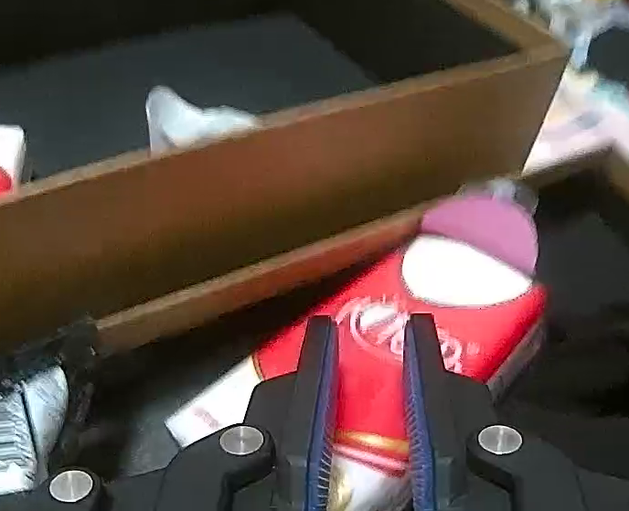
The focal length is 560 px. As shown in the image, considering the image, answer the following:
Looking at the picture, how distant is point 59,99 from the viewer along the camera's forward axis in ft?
0.875

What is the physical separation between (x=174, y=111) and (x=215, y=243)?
0.383 feet

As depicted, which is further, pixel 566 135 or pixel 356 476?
pixel 566 135

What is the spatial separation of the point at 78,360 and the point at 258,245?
0.064 meters

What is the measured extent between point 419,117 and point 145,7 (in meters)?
0.220

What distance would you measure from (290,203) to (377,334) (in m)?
0.051

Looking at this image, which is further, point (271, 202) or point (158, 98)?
point (158, 98)

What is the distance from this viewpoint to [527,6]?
46.01 inches

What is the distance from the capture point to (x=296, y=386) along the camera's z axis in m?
0.098

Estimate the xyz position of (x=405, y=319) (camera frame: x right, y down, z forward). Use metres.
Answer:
(0.021, 0.015, 0.129)

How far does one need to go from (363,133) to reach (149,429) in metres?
0.105

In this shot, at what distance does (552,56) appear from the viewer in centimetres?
19.3

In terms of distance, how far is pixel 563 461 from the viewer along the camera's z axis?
73 millimetres

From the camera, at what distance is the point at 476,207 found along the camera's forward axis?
0.493 feet

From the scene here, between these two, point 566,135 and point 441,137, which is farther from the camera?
point 566,135

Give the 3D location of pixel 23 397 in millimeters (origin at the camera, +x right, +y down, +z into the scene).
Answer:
(-66, 33, 112)

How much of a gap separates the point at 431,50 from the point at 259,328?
0.564 feet

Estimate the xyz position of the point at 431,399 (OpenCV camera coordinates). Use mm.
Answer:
(19, 25, 93)

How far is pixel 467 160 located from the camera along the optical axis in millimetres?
205

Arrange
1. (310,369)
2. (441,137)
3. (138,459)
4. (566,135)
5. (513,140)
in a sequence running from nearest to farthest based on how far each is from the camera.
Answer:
(310,369) < (138,459) < (441,137) < (513,140) < (566,135)

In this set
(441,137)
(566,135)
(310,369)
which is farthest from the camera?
(566,135)

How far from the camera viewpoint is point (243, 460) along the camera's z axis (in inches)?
3.11

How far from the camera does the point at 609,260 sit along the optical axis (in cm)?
22.0
